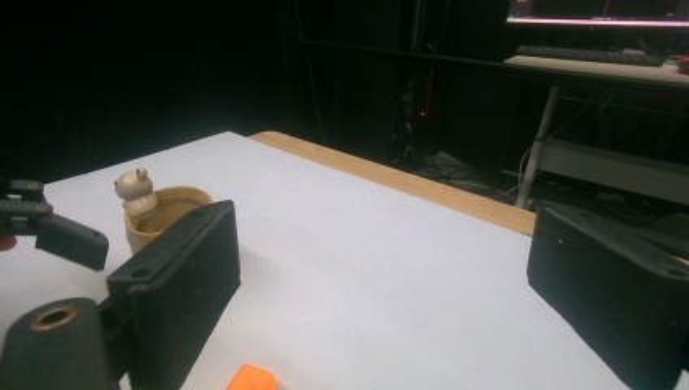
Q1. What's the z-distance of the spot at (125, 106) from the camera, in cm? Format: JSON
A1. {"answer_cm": 104.8}

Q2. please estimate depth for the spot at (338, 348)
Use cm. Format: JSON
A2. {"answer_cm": 26.7}

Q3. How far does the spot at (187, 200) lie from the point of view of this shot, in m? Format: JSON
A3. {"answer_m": 0.324}

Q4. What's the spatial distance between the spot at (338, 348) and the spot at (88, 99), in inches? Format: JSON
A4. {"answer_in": 41.4}

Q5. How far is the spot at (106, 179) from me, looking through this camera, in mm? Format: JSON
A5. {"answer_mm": 498}

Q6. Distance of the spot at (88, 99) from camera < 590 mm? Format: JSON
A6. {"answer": false}

